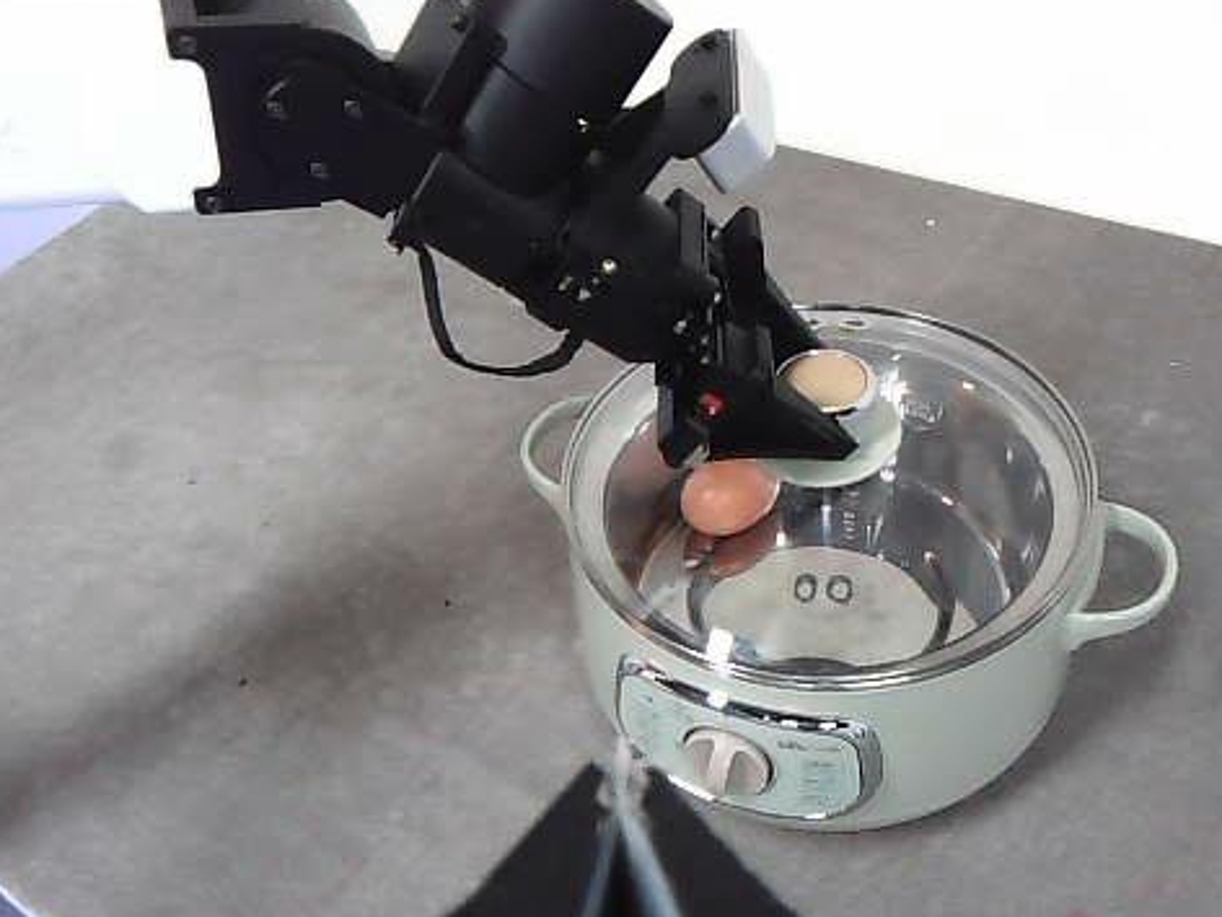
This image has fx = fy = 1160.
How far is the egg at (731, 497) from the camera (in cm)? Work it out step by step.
Physical size ≈ 4.9 cm
Edges: (682, 497), (775, 497)
Apparent size = 775 - 682 = 93 px
Depth = focal length * physical size / apparent size = 1160 * 4.9 / 93 = 61.1 cm
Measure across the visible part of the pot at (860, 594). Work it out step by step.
Physical size ≈ 24.2 cm
Edges: (586, 661), (1096, 479)
Apparent size = sqrt((1096 - 586)^2 + (661 - 479)^2) = 542 px
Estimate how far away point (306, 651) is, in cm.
66.7
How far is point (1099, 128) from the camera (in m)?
0.809
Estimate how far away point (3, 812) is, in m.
0.616
